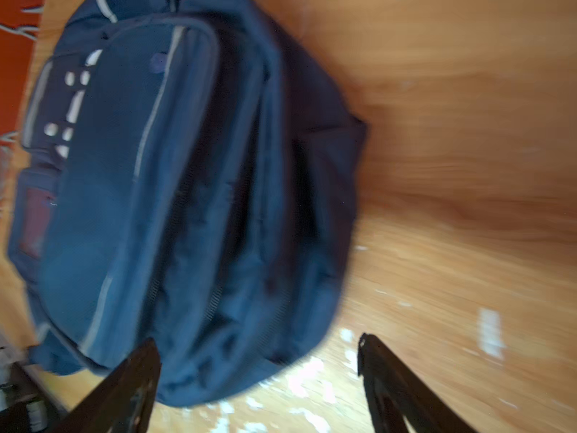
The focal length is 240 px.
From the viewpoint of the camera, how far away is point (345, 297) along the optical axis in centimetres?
20.7

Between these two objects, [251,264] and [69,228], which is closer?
[251,264]

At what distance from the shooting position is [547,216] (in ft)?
0.566

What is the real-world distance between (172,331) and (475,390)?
0.665 ft

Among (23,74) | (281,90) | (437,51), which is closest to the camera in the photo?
(281,90)

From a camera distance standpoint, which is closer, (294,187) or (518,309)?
(294,187)

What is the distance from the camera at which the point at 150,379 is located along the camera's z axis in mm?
82

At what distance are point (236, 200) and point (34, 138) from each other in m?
0.329

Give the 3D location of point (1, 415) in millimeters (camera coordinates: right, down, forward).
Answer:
(-382, 250, 286)

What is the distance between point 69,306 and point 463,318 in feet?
0.971

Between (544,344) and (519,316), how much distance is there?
17mm

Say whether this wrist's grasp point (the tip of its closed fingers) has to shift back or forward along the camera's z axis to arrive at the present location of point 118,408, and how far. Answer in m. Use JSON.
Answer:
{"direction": "back", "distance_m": 0.031}

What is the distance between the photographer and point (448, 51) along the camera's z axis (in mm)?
193

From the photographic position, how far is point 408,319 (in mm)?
193

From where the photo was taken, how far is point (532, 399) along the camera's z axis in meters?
0.171

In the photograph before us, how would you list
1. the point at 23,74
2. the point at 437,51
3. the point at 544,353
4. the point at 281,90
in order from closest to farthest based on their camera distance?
1. the point at 281,90
2. the point at 544,353
3. the point at 437,51
4. the point at 23,74

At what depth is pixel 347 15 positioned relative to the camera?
21.8 cm

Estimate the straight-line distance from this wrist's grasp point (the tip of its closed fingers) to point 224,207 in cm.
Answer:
7.6

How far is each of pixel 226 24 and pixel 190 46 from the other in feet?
0.092

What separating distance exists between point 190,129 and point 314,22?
16.9 cm

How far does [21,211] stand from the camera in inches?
10.87

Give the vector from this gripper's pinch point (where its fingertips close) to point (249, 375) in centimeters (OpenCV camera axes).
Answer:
(-1.4, 4.8, 6.2)

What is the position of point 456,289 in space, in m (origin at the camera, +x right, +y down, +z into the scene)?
(0.115, 0.047, 0.185)

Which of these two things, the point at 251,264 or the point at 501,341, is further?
the point at 501,341

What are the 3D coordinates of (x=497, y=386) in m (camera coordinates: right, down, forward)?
(0.132, 0.102, 0.176)

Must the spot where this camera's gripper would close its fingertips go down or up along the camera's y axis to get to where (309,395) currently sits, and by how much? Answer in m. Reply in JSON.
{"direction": "down", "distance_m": 0.094}

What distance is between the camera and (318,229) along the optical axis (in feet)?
0.497
